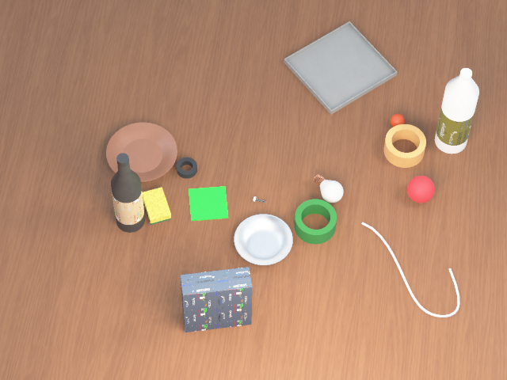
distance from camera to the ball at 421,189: 3.73 m
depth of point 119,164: 3.49 m
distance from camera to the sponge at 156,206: 3.74 m
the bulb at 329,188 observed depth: 3.74 m
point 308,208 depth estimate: 3.73 m
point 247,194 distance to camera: 3.79 m
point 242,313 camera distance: 3.53 m
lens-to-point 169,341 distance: 3.56 m
